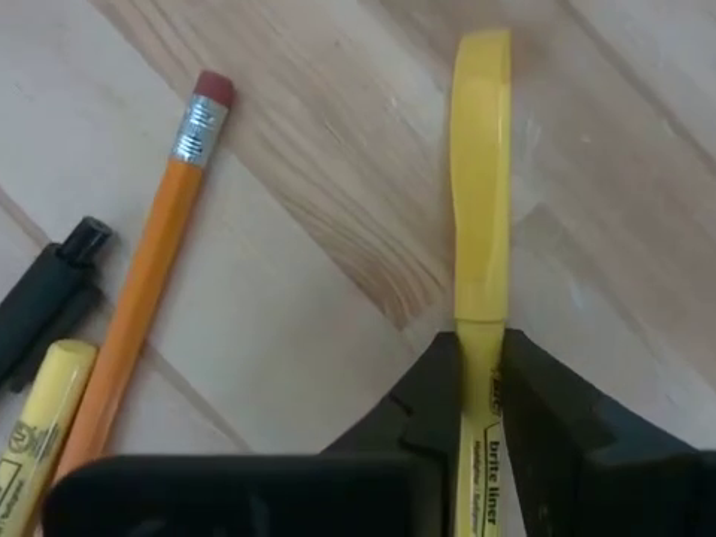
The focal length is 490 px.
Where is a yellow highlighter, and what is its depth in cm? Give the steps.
Position in the image: (482, 178)
Edge pixels: (454, 283), (509, 283)
Size in pixels = 509 - 454 = 55 px
Physical size ≈ 1.1 cm
Depth = focal length × physical size / size in pixels = 490 × 1.1 / 55 = 9.8 cm
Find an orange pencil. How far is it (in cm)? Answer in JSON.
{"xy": [152, 269], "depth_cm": 9.4}
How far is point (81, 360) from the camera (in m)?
0.094
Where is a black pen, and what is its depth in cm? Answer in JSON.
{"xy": [18, 336], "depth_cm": 9.3}
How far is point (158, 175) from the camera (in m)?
0.095
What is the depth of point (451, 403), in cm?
7.4
